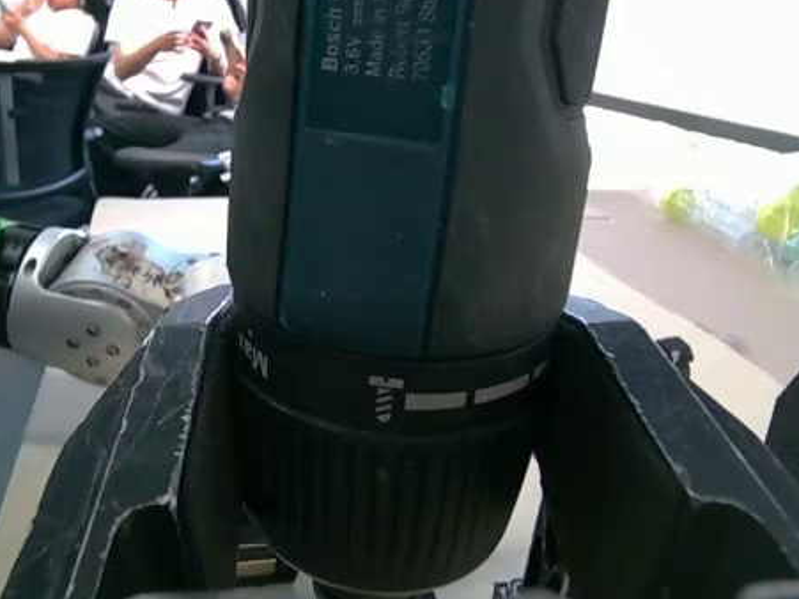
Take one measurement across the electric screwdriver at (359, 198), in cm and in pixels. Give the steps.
Real size ≈ 3.5 cm
Edge pixels: (233, 189), (582, 216)
Size in pixels = √((582 − 233)² + (216 − 189)²) = 350 px
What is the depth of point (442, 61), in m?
0.061
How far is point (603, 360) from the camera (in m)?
0.071
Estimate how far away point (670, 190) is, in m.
0.675
